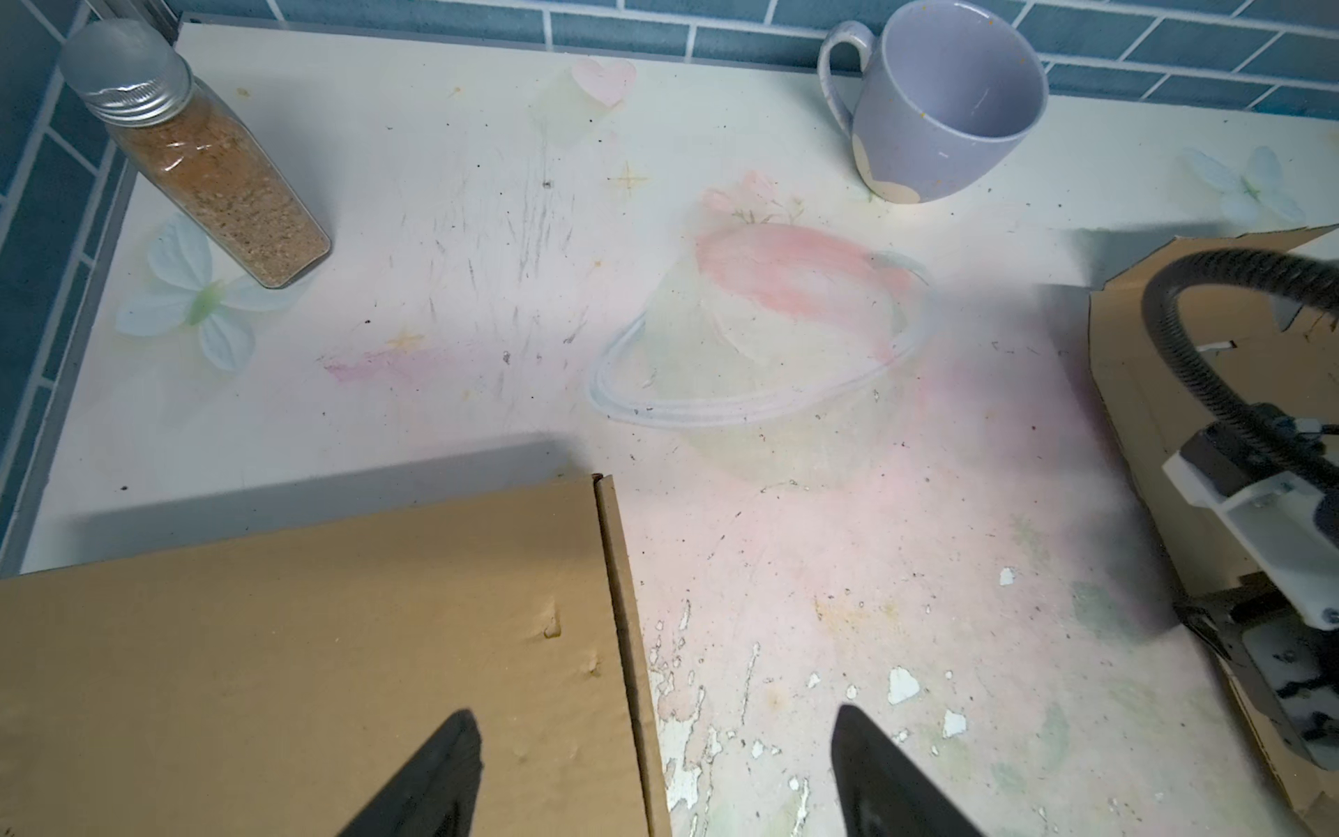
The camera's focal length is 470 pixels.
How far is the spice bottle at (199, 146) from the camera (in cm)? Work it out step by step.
Real size ≈ 5.0 cm
Edge pixels: (155, 185), (235, 115)
Size in pixels = sqrt((235 - 155)^2 + (185 - 115)^2) = 106 px
Depth = focal length * real size / size in pixels = 470 * 5.0 / 106 = 22.2 cm
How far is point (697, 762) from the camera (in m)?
0.26
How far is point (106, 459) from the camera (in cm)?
27.1
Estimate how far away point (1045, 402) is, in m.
0.34
